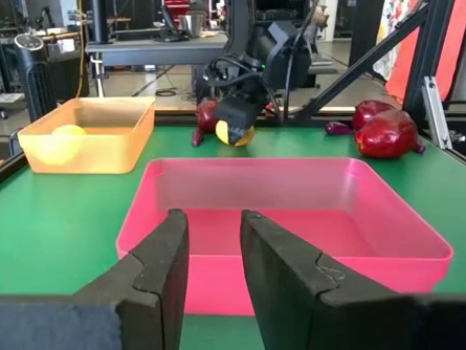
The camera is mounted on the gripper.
1. If the wrist camera rolled 180 degrees about its lens axis, on which side of the red fruit at (x=386, y=138) would the yellow lemon at (x=61, y=144) appear, left or right?
right
2. A lid slides in horizontally and hides the red fruit at (x=386, y=138) only after hiding the yellow lemon at (x=61, y=144). From which side of the image does it enter: left or right?
left
3. If I flick the pink tray at (x=326, y=197) sideways toward whichever left-or-right border of the image is farthest, does it go left or right?
left
